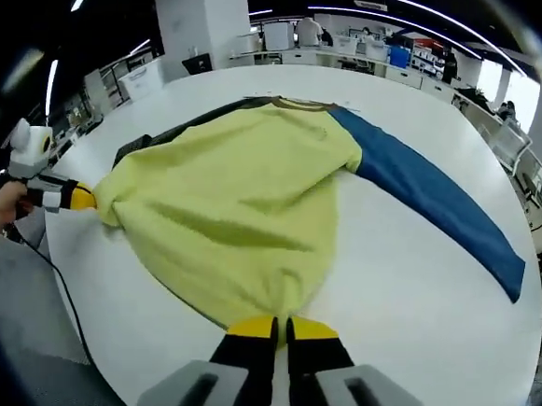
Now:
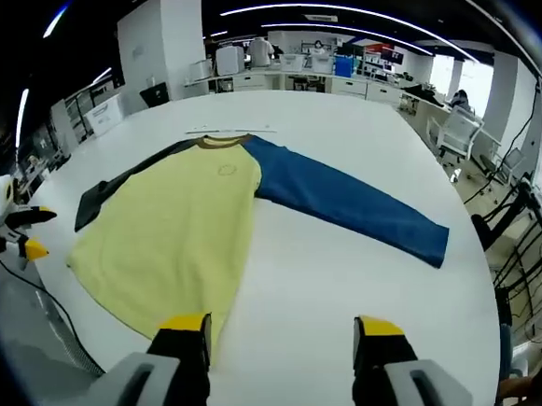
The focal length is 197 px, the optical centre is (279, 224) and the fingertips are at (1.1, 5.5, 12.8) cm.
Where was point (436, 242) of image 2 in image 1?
[514, 271]
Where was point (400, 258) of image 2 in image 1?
[483, 278]
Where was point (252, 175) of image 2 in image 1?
[347, 147]
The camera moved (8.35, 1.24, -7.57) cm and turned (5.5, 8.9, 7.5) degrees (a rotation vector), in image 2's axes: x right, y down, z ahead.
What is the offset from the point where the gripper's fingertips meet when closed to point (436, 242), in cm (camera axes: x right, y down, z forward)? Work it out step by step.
In image 1: (514, 271)
Lens distortion: too large to triangulate
Depth by eye ≈ 22.3 cm
Right of the camera ≈ 23.4 cm
Down from the camera ≈ 2.6 cm
Offset = (right, down, depth) − fingertips = (23.4, 2.6, 22.3) − (1.1, 5.5, 12.8) = (22.3, -2.9, 9.5) cm
Would the fingertips close on that exact spot? no
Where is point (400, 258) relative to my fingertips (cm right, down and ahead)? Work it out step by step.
In image 1: (483, 278)
Lens distortion: too large to triangulate
Depth by eye ≈ 21.5 cm
Right of the camera ≈ 15.5 cm
Down from the camera ≈ 4.2 cm
Offset = (right, down, depth) − fingertips = (15.5, 4.2, 21.5) − (1.1, 5.5, 12.8) = (14.4, -1.3, 8.7) cm
Would the fingertips close on that exact spot? no
